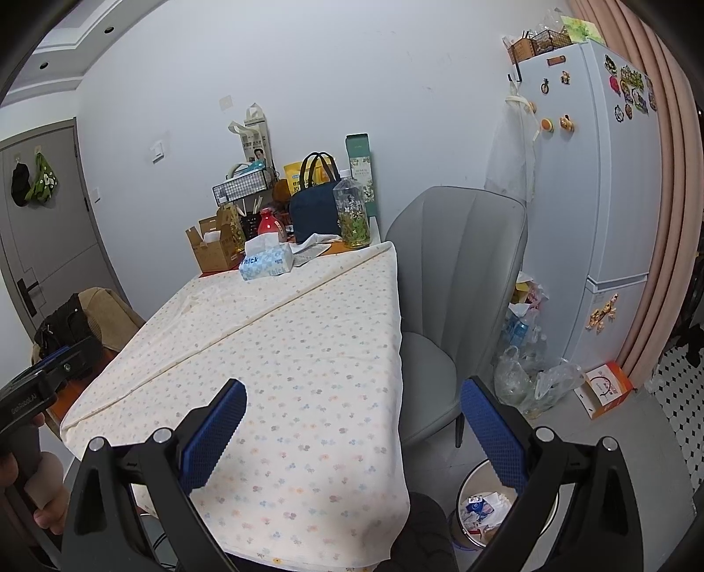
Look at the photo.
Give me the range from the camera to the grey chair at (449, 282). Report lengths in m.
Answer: 0.717 m
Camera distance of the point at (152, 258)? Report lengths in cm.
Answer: 133.1 cm
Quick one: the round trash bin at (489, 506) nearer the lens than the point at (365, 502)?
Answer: nope
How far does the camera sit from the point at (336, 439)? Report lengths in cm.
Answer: 28.3 cm
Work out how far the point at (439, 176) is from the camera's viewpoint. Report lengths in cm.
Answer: 103.6 cm
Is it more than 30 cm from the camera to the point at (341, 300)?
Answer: yep
